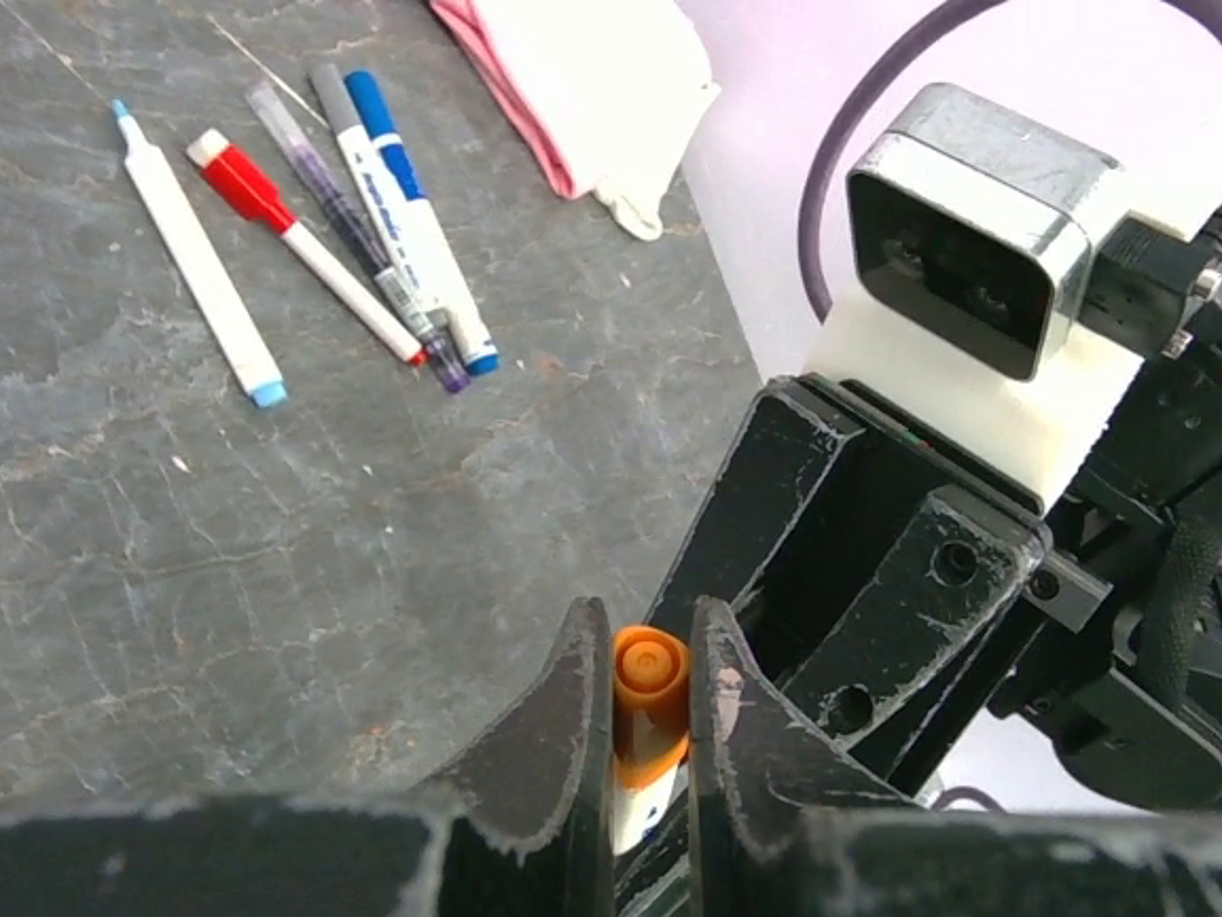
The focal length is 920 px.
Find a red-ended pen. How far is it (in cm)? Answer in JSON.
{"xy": [236, 178], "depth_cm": 32.6}
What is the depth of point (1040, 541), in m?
0.16
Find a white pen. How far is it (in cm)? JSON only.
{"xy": [153, 181], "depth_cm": 30.2}
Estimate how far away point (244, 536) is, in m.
0.29
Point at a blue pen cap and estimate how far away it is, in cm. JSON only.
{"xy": [361, 83], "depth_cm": 39.5}
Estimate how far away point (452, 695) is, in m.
0.34
